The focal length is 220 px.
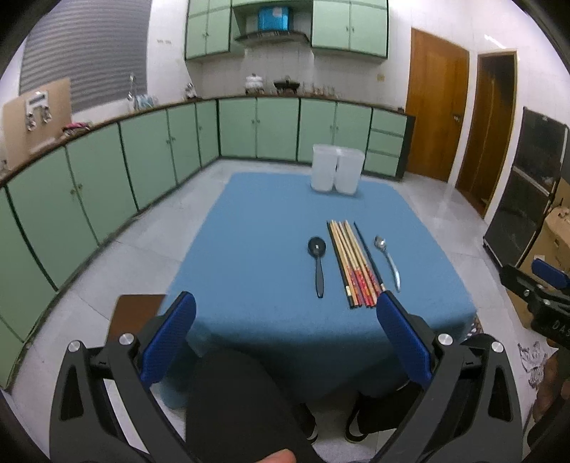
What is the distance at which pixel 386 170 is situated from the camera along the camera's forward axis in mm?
2157

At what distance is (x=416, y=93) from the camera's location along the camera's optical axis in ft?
6.42

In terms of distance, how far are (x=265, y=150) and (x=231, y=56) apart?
145.6 centimetres

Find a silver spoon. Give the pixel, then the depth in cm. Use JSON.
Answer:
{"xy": [388, 260], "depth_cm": 41.1}

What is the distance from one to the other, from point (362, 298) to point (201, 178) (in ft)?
6.68

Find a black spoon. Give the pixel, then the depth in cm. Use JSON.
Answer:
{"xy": [318, 264], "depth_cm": 38.7}

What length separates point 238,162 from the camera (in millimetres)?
2420

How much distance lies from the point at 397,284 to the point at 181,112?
6.648 feet

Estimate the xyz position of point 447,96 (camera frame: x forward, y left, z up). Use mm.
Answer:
(1826, -2092, 1779)

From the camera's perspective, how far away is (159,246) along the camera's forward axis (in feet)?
3.82

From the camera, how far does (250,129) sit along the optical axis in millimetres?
2227

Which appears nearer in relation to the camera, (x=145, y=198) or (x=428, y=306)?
(x=428, y=306)

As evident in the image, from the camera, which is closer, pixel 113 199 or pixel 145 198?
pixel 113 199

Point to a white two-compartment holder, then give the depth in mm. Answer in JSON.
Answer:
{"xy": [338, 173], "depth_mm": 621}

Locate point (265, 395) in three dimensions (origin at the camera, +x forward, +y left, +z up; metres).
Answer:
(0.208, 0.025, -0.193)

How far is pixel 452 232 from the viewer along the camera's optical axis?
1.44 meters

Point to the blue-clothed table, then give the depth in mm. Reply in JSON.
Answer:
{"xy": [257, 249], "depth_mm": 428}

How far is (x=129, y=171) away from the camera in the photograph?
1201 mm

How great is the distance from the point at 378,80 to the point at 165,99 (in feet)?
8.27

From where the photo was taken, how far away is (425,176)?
100.36 inches
